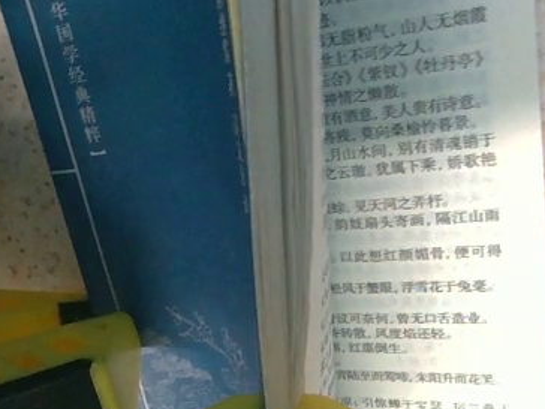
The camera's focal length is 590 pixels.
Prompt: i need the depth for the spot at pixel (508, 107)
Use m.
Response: 0.132 metres, roughly.

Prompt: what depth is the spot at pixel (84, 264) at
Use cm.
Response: 17.5 centimetres, roughly.

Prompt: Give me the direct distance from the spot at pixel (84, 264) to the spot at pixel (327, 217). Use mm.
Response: About 75 millimetres apart.

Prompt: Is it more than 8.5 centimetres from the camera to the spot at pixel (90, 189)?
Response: yep

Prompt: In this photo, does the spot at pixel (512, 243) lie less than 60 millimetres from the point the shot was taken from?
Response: nope

